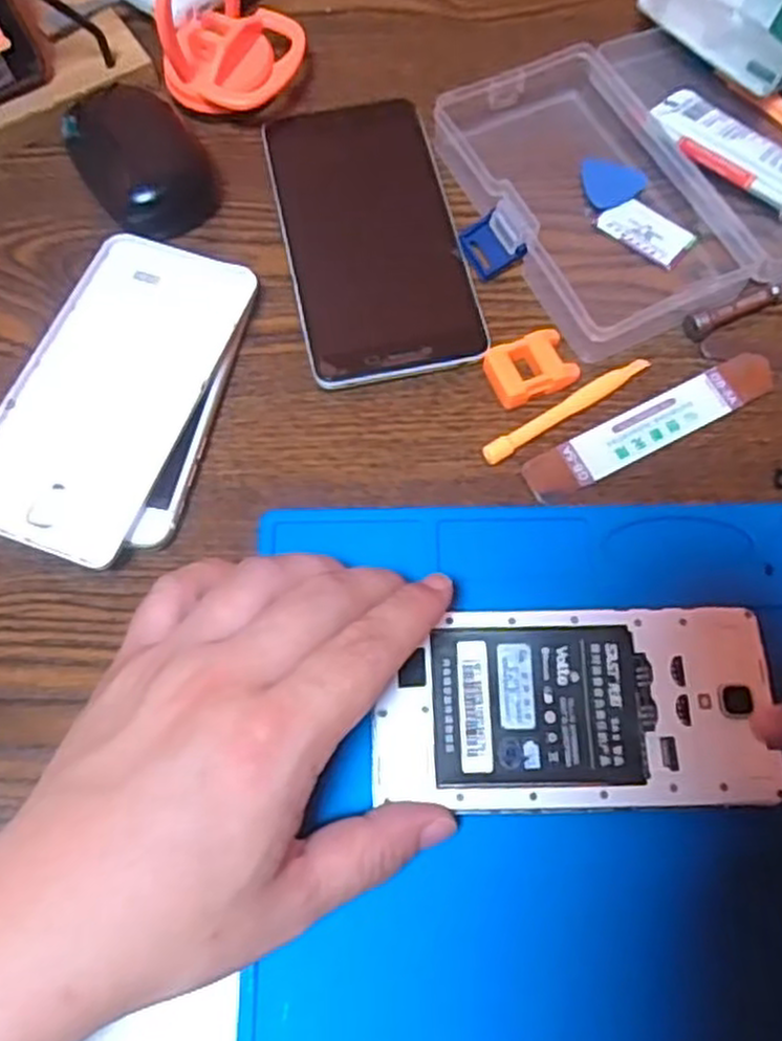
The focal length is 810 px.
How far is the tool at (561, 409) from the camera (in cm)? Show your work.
Opposite edges: (484, 460), (648, 361)
Actual span across the line of sight ≈ 8.0 cm
Span in the image = √((648 − 484)² + (460 − 361)²) = 192 px
Distance from the camera = focal length × actual span / span in the image = 810 × 8.0 / 192 = 33.8 cm
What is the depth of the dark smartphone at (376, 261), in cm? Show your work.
Opposite edges: (343, 106), (405, 376)
Actual span across the line of sight ≈ 12.6 cm
Span in the image = √((405 − 343)² + (376 − 106)²) = 277 px
Distance from the camera = focal length × actual span / span in the image = 810 × 12.6 / 277 = 36.8 cm
